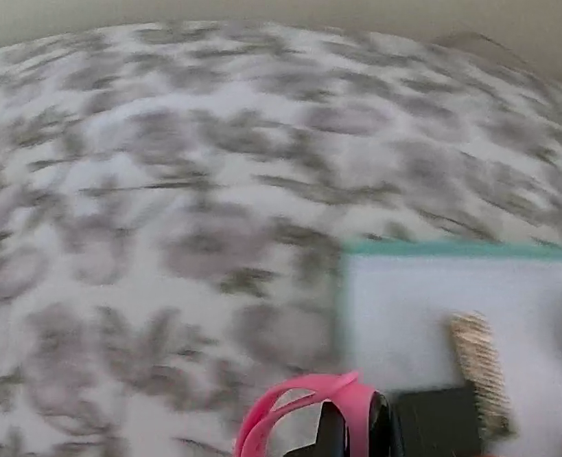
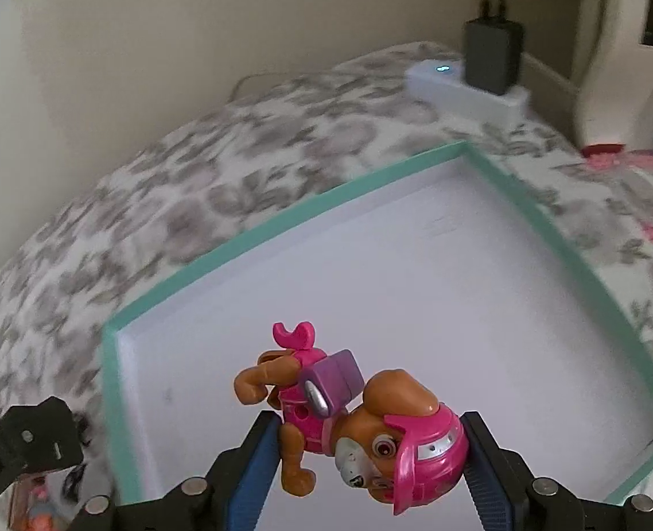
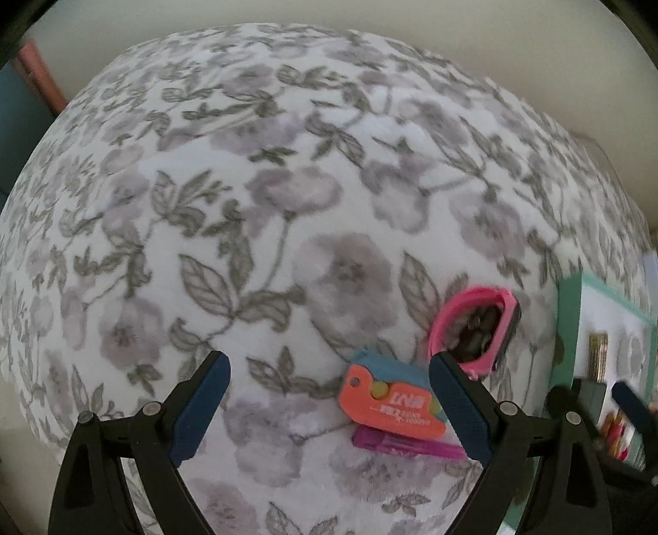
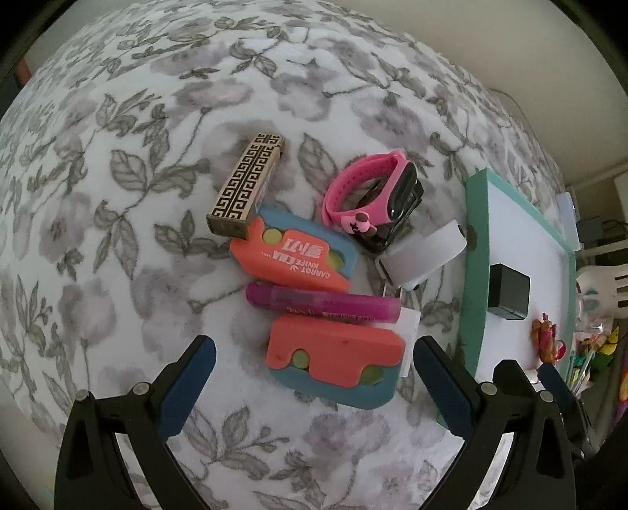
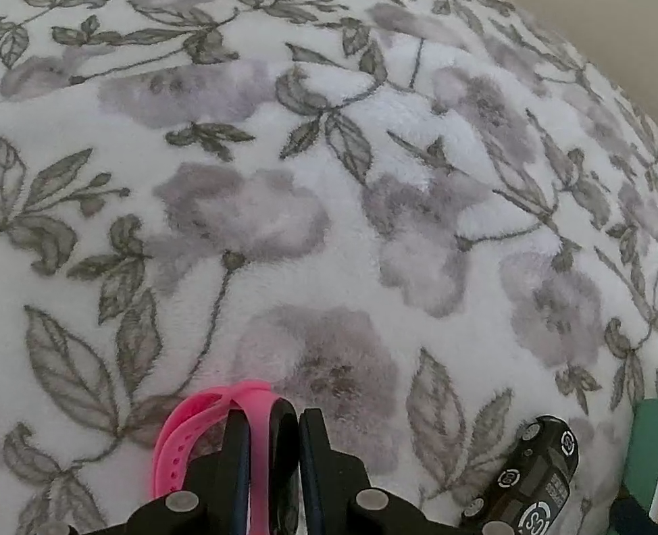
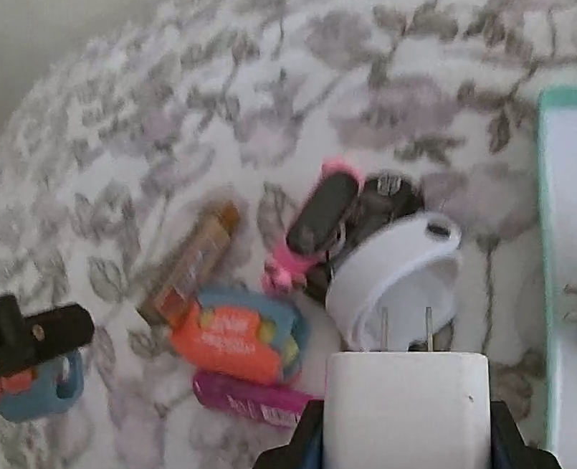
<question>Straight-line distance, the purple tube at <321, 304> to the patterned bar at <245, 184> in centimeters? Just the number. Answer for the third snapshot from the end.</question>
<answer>7.3</answer>
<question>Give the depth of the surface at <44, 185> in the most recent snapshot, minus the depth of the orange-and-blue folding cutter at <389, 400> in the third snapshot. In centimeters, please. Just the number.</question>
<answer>32.0</answer>
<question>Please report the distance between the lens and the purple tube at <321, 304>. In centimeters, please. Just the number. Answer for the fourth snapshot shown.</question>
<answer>11.9</answer>
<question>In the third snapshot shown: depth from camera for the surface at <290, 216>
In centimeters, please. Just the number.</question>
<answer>18.0</answer>
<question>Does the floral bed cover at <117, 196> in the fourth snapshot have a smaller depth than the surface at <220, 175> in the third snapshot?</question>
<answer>yep</answer>
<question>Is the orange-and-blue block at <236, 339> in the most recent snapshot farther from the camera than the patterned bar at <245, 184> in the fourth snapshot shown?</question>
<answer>yep</answer>
